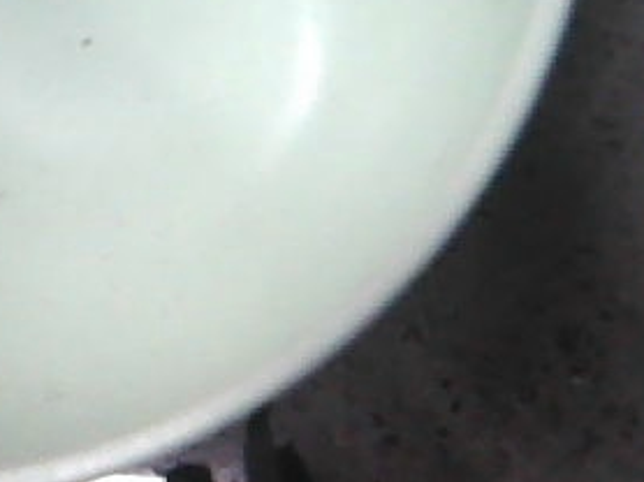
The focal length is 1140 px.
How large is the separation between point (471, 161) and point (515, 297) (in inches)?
2.33

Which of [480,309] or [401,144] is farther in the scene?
[480,309]

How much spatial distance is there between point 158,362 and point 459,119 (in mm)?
43

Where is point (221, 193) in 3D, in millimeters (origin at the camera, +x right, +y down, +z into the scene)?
(-14, -7, 161)

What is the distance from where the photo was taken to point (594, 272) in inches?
6.36

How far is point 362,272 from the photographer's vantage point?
0.363 ft

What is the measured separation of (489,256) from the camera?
0.534ft

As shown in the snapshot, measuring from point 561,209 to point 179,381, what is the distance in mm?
70

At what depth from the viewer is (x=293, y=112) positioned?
6.41 inches

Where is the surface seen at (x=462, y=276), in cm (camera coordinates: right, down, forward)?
(2.0, 0.5, 16.2)

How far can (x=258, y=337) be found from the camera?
119 mm

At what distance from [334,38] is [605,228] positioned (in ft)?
0.151

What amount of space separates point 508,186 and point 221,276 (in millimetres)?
45

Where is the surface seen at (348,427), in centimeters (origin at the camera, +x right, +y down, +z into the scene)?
(0.4, 2.6, 15.9)

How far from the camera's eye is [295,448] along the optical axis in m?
0.159

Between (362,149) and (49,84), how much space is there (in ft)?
0.171

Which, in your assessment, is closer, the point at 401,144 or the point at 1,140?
the point at 401,144

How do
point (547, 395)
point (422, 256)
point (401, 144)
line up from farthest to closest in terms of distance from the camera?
1. point (547, 395)
2. point (401, 144)
3. point (422, 256)

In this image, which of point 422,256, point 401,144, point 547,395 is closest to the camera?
point 422,256

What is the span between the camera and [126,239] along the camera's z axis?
159 mm

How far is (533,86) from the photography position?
107mm

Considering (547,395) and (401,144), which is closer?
(401,144)

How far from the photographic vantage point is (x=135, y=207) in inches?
6.36
